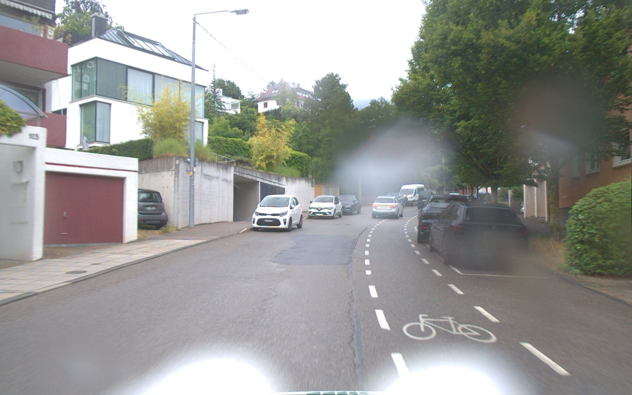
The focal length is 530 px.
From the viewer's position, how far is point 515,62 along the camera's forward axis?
12.5 m

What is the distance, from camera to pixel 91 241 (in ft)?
54.2

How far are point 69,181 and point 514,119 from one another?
1325cm

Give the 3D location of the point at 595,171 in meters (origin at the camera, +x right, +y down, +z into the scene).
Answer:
(10.74, -0.85, 20.81)

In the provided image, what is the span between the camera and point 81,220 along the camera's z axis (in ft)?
53.5

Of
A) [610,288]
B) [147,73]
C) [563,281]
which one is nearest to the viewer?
[610,288]

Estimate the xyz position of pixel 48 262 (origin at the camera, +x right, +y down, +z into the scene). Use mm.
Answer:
(-6009, 1430, 11700)

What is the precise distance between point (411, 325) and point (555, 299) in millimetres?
3370

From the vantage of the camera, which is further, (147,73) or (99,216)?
(147,73)

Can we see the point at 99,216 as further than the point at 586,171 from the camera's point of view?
No

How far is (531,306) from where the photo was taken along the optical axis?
8.01 meters

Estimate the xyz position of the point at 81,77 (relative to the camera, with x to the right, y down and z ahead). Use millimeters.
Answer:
(-17430, -8070, 38574)

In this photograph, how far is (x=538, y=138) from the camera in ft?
47.1

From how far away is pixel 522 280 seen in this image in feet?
35.8

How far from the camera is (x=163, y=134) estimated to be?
83.9ft

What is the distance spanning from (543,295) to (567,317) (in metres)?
1.74

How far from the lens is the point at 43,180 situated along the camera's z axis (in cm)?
1226

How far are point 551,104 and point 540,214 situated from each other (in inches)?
749

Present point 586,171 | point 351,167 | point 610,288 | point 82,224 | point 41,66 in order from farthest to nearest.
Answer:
1. point 351,167
2. point 586,171
3. point 41,66
4. point 82,224
5. point 610,288

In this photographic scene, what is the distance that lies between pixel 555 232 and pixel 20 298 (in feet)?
42.2

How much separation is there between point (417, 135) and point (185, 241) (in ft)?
35.1

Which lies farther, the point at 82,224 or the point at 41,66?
the point at 41,66

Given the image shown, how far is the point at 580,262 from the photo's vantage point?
1120 cm
